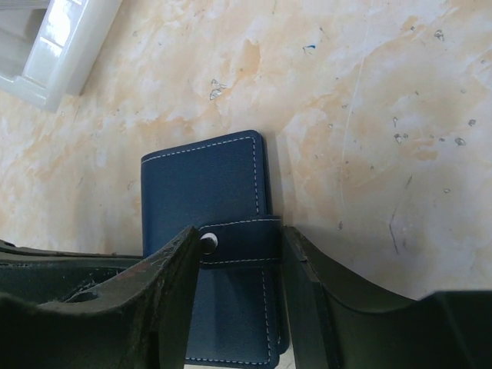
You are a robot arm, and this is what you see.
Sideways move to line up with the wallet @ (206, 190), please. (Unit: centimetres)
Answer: 1.8 centimetres to the left, approximately.
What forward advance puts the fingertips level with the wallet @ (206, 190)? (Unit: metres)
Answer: Approx. 0.023 metres.
